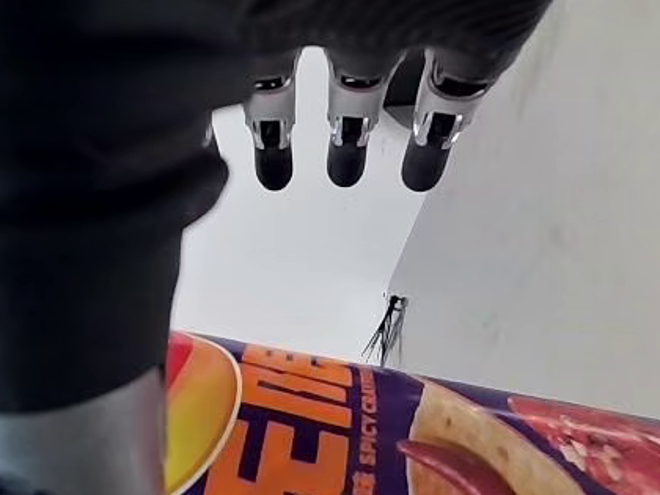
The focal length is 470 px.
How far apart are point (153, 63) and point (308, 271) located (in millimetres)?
732

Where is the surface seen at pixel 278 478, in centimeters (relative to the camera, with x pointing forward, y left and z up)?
(8.7, 1.0, -4.4)

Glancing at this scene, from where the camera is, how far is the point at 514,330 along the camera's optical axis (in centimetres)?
45.5

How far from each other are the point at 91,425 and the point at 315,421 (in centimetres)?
4.9

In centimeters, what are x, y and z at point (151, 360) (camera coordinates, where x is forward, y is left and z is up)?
(6.0, 2.4, -1.5)

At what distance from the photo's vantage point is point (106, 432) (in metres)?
0.06

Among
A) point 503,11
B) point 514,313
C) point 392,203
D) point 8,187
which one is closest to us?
point 8,187

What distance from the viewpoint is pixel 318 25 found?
73 mm

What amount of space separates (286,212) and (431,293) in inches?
9.51

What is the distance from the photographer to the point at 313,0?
66mm

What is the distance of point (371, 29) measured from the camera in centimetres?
7.6

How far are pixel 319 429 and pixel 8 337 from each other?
6.3 cm

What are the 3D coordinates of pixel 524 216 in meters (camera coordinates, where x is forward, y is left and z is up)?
(0.459, -0.173, 0.027)

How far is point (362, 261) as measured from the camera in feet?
2.59

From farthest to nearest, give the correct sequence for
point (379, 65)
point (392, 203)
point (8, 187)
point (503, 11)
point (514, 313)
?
point (392, 203) > point (514, 313) > point (379, 65) > point (503, 11) > point (8, 187)

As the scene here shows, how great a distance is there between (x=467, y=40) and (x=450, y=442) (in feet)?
0.25

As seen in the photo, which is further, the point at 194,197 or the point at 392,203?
the point at 392,203

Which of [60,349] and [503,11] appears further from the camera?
[503,11]

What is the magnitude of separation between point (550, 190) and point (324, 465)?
388 millimetres

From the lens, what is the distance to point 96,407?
55 mm

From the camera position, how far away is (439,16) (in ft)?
0.25

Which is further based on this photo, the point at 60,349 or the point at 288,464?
the point at 288,464

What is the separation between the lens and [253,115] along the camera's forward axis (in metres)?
0.17
